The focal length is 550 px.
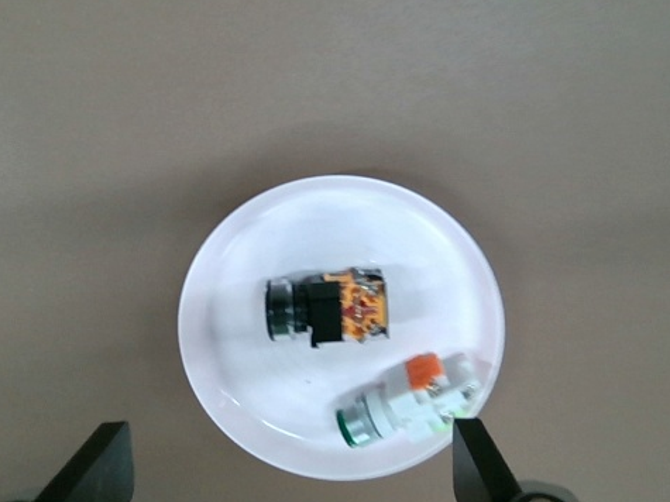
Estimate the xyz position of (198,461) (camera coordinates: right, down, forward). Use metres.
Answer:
(-0.089, 0.136, 0.355)

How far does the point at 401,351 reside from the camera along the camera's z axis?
13.03 inches

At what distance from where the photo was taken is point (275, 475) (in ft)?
1.172

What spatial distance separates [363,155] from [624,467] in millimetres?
257

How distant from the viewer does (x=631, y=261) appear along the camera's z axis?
0.318 metres

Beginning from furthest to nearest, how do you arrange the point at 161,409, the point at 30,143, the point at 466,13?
the point at 161,409
the point at 30,143
the point at 466,13

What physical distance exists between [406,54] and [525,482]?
275 mm

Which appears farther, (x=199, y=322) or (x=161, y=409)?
(x=161, y=409)

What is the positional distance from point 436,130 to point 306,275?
0.111m

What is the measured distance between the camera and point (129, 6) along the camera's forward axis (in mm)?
290

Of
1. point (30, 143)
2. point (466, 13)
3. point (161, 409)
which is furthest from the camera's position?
point (161, 409)

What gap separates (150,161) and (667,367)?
0.332 m

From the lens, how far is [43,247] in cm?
32.3

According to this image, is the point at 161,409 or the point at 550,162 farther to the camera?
the point at 161,409

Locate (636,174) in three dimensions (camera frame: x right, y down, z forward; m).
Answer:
(0.170, -0.043, 0.306)

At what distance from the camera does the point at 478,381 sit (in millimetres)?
317

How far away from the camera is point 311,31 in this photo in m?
0.291

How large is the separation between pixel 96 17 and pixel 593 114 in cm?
27.8

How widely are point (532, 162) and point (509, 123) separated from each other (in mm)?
26

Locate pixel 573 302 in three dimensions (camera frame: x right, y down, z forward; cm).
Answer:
(14.1, 3.0, 32.5)

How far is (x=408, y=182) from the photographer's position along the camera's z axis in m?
0.310

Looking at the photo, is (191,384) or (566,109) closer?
(566,109)

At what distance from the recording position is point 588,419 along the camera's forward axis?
13.48 inches
